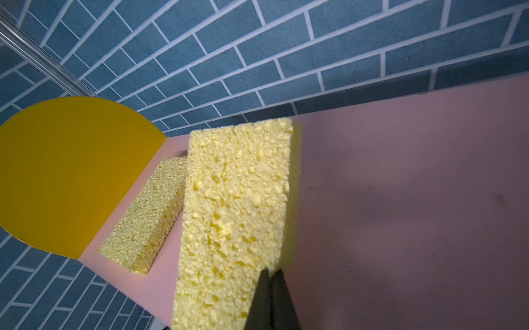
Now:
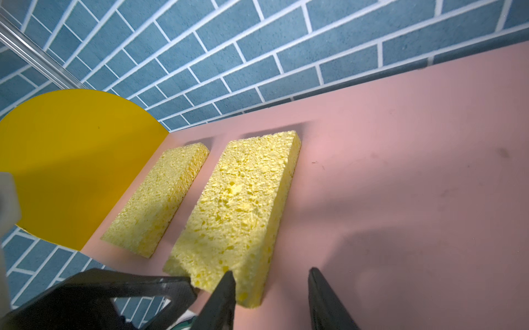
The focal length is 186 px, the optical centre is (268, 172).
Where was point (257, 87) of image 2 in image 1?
[257, 90]
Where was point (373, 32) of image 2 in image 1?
[376, 41]
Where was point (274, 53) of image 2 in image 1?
[275, 58]
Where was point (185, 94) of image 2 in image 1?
[184, 95]
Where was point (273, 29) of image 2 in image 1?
[274, 35]
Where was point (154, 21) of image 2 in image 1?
[152, 21]
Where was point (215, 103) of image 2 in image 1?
[214, 105]
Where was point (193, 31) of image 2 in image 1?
[193, 33]
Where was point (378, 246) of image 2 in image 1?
[371, 287]
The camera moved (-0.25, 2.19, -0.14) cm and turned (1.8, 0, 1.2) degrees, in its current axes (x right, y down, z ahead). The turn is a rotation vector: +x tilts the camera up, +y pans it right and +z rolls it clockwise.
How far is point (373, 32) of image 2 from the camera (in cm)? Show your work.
Match in image 1: (376, 41)
Lens distortion: small, but non-square pixels can throw off triangulation
Depth by eye ≈ 26.4 cm
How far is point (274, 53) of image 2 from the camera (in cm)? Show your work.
Match in image 1: (275, 58)
Lens distortion: small, but non-square pixels can throw off triangulation
Depth by eye ≈ 32.0 cm
